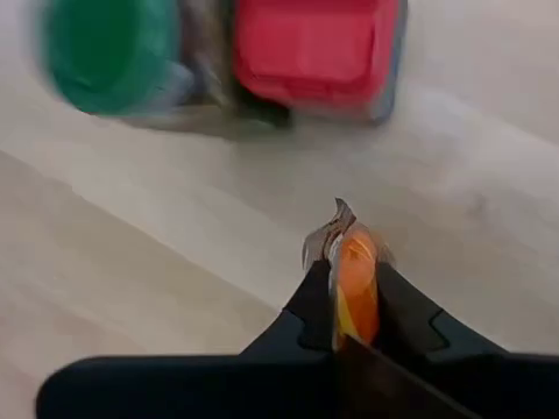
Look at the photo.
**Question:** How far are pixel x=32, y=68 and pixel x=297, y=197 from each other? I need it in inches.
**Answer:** Just about 7.4 inches.

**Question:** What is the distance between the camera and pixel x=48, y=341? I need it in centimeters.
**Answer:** 27.5 centimeters, roughly.

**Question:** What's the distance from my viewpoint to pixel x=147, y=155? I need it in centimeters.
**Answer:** Estimated at 23.0 centimeters.

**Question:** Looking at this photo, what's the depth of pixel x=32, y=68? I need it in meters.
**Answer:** Close to 0.249 meters.

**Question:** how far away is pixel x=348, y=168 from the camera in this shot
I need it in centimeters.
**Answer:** 19.2 centimeters.

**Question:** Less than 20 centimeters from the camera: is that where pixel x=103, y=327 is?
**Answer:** Nope.

